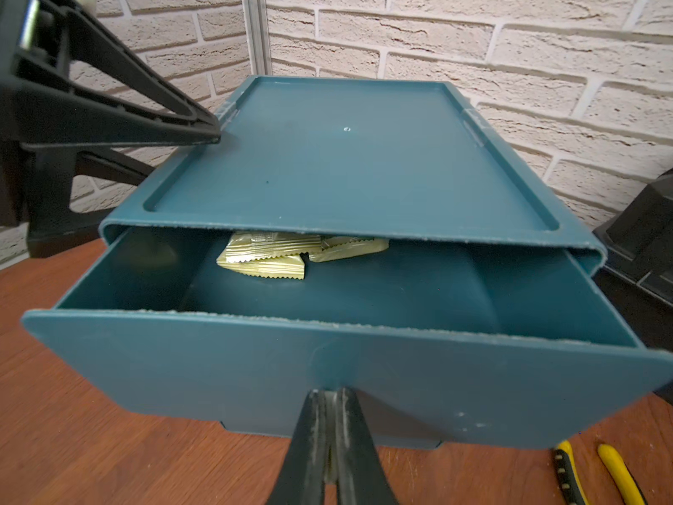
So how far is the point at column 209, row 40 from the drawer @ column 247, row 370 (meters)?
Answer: 0.660
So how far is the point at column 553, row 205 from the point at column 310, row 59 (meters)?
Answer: 0.627
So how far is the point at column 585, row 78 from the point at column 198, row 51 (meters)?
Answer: 0.635
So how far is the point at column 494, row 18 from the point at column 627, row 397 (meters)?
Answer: 0.488
